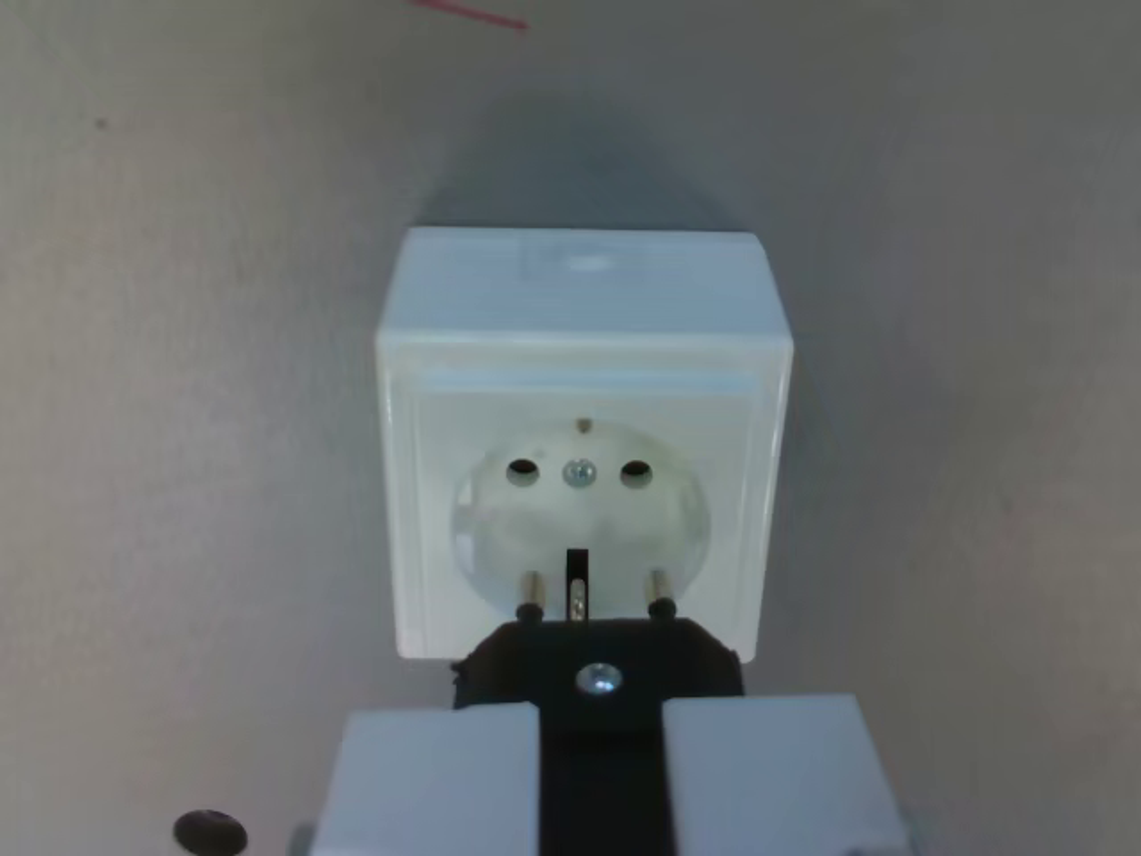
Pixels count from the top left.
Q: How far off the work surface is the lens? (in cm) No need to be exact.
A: 19
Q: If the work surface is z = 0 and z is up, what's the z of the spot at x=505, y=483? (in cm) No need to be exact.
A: 3
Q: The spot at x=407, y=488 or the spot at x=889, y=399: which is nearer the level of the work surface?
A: spot at x=889, y=399
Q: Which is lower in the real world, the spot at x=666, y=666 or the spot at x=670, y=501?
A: spot at x=670, y=501
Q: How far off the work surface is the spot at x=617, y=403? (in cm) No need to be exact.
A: 5
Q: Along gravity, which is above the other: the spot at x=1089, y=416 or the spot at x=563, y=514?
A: spot at x=563, y=514
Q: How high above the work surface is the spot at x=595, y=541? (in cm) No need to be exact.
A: 3
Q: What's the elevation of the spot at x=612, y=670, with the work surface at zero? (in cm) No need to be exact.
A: 10
